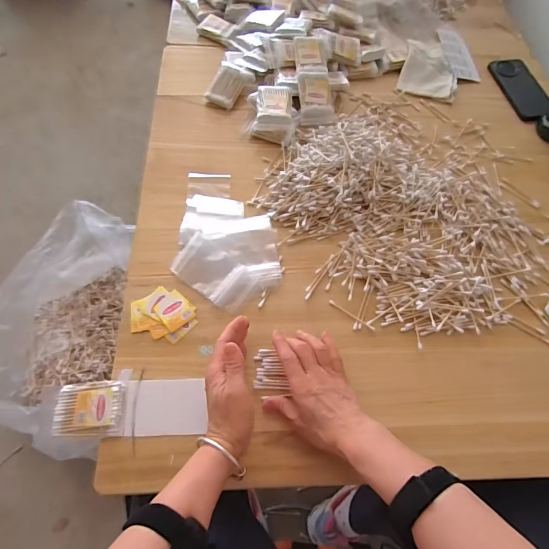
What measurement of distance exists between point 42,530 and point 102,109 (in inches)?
51.29

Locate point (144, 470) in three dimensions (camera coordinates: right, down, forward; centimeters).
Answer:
(-14.6, 22.0, 43.1)

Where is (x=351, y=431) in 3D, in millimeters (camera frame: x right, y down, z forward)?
(78, 157, 379)

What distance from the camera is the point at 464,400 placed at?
18.36 inches

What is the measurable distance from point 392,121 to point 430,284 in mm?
306

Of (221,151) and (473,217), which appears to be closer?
(473,217)

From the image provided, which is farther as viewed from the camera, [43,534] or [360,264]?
[43,534]

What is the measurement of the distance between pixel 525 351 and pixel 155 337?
479 millimetres

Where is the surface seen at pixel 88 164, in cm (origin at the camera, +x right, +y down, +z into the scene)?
(-65.3, -38.6, 133.7)

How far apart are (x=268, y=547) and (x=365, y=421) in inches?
8.08

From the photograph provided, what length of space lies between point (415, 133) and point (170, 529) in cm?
63.8

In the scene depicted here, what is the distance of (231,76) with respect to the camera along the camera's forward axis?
659 mm

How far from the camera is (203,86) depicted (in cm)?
69.3

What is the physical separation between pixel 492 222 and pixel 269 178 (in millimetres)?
345

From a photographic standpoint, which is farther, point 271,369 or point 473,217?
point 473,217

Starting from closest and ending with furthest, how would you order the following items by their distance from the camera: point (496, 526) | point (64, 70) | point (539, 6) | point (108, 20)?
point (496, 526), point (539, 6), point (64, 70), point (108, 20)

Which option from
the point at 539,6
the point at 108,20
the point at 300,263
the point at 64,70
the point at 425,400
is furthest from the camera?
the point at 108,20

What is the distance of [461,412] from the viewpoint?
0.461 meters

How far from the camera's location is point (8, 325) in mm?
894

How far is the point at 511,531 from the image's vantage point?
0.281 metres

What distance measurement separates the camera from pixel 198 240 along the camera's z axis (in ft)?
1.745

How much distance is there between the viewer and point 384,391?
475mm

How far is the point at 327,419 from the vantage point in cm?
40.1
